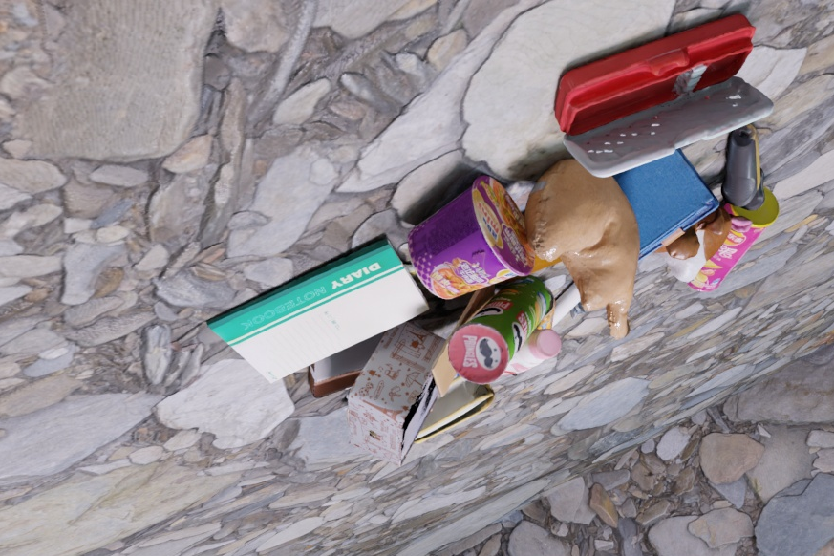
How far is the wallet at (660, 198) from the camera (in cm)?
101.4
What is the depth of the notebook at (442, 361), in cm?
111.3
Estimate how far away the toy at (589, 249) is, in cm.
96.7
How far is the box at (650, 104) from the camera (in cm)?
82.6
